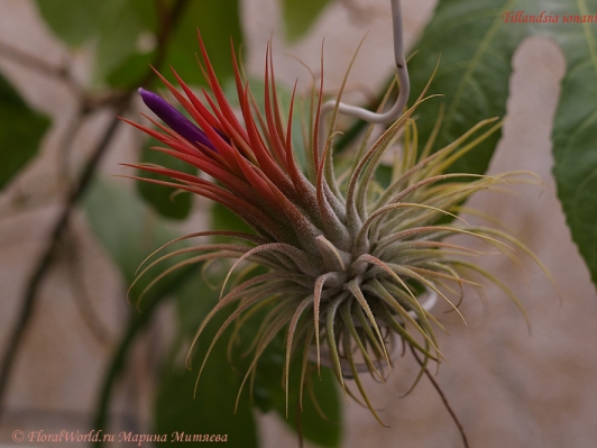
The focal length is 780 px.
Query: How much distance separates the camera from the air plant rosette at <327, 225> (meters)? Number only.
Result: 0.177
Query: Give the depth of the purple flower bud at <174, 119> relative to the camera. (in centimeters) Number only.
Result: 17.0
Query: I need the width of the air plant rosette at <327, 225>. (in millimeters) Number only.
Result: 85
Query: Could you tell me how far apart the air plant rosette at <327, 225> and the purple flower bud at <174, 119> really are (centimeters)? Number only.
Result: 4.1
